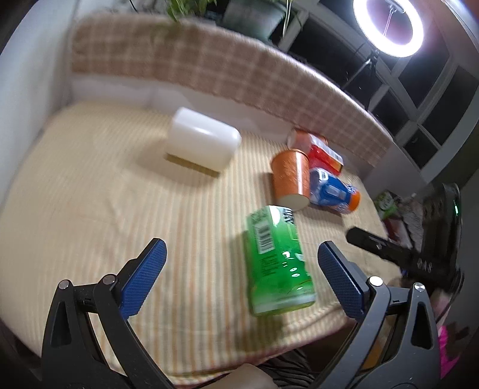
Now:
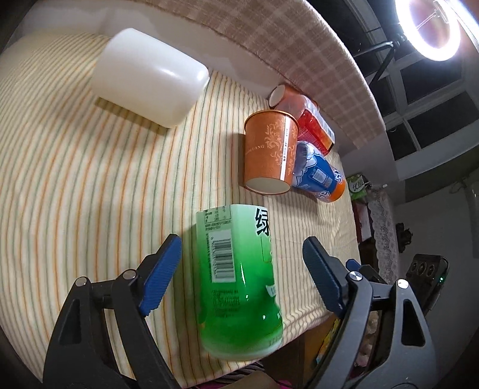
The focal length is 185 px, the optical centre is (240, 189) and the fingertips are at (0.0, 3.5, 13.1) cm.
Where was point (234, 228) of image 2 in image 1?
[270, 218]
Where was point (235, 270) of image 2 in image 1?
[274, 243]
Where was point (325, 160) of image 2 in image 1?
[336, 178]
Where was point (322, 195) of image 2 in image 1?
[341, 207]
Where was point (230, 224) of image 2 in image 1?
[267, 217]
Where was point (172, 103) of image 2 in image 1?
[221, 155]
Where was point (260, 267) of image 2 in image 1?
[290, 241]
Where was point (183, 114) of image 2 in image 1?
[227, 162]
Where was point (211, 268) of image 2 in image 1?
[257, 245]
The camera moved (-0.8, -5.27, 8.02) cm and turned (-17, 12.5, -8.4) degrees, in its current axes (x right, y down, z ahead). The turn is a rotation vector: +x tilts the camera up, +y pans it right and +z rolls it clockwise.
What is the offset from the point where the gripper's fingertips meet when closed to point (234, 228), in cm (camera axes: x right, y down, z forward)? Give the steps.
Match in image 1: (270, 218)
Lens distortion: small
With the camera's turn undone = (270, 218) rotated by (17, -12.5, 8.4) degrees = (229, 164)
Parallax in y = 164 - 228 = -64 px
Pixels from centre = 164 - 189 = -25 px
Depth = (focal length * move down - pixels from centre * move ahead) / parallax = (185 * (-5.27) - (-25) * 8.02) / (-64) = (-974.95 - (-200.5)) / (-64) = -774.45 / (-64) = 12.1 cm
Right of the camera = (x - centre x) * depth / focal length = (234 - 240) * 12.1 / 185 = -0.4 cm
Down from the camera = (y - centre y) * depth / focal length = (228 - 189) * 12.1 / 185 = 2.6 cm
From the fingertips = (right, down, depth) - fingertips = (-0.4, 2.6, 12.1) - (0.0, 3.5, 13.1) = (-0.4, -0.9, -1.0) cm
If I closed now, would that point be between the fingertips? maybe
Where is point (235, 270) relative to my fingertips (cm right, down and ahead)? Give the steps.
Match in image 1: (274, 243)
Lens distortion: small
With the camera's turn undone = (274, 243) rotated by (17, -12.5, 8.4) degrees = (229, 188)
Parallax in y = 188 - 270 = -82 px
Pixels from centre = 188 - 189 = -1 px
Depth = (focal length * move down - pixels from centre * move ahead) / parallax = (185 * (-5.27) - (-1) * 8.02) / (-82) = (-974.95 - (-8.02)) / (-82) = -966.93 / (-82) = 11.8 cm
Right of the camera ≈ -0.3 cm
Down from the camera ≈ 5.6 cm
From the fingertips = (right, down, depth) - fingertips = (-0.3, 5.6, 11.8) - (0.0, 3.5, 13.1) = (-0.3, 2.1, -1.3) cm
If I closed now, would that point be between the fingertips? maybe
